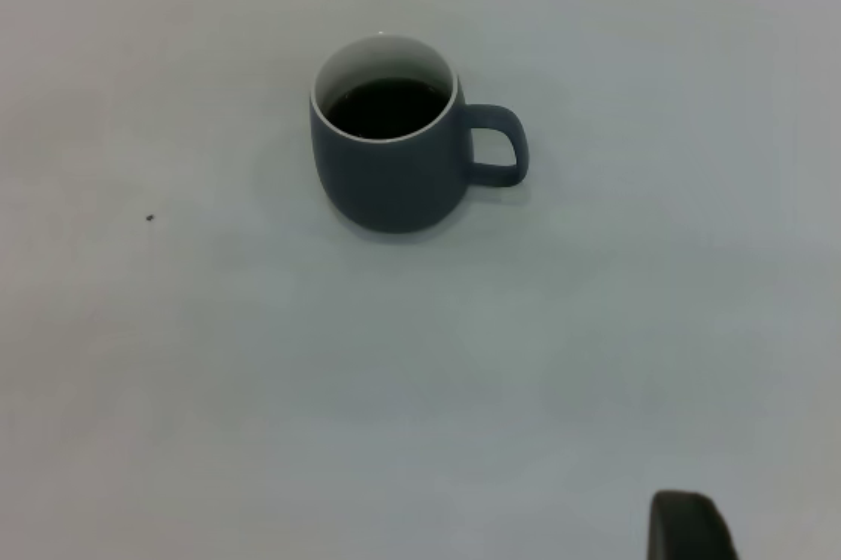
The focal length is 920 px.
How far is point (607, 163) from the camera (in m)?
0.61
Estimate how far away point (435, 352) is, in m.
0.53
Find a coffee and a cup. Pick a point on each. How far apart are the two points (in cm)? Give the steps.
Coffee: pixel (384, 107), depth: about 56.5 cm
Cup: pixel (400, 183), depth: about 52.3 cm
Gap in the image plane: about 5.4 cm
Depth gap = 56.5 - 52.3 = 4.2 cm
Straight-line distance = sqrt(gap in the image plane^2 + depth gap^2) = sqrt(5.4^2 + 4.2^2) = 6.8 cm
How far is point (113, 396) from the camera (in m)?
0.52
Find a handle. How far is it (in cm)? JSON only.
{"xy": [480, 115], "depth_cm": 53.8}
